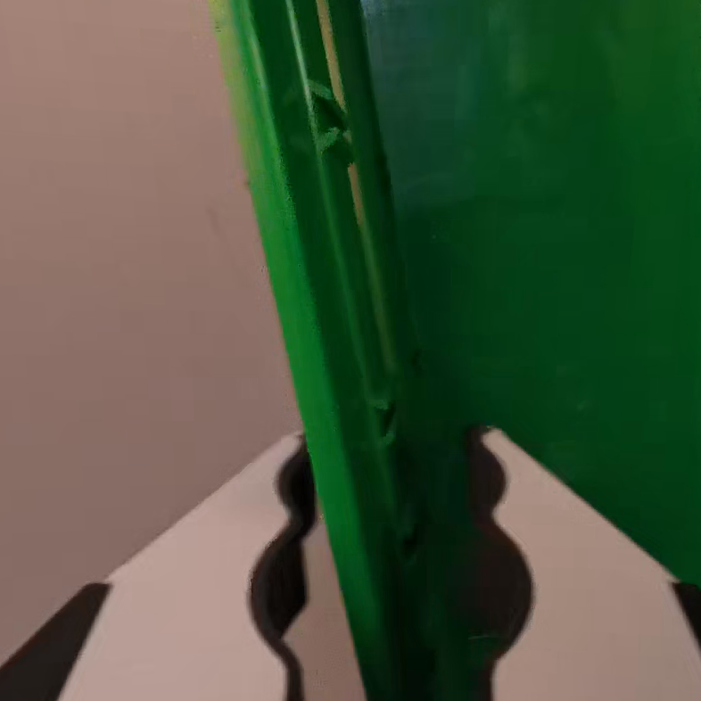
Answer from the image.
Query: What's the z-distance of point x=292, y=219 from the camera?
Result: About 9.4 centimetres
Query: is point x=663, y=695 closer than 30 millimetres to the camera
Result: No
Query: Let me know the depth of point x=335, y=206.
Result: About 11.7 centimetres
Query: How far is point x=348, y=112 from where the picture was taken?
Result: About 13.8 centimetres
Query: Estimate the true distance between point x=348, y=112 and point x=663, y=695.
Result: About 10.7 centimetres
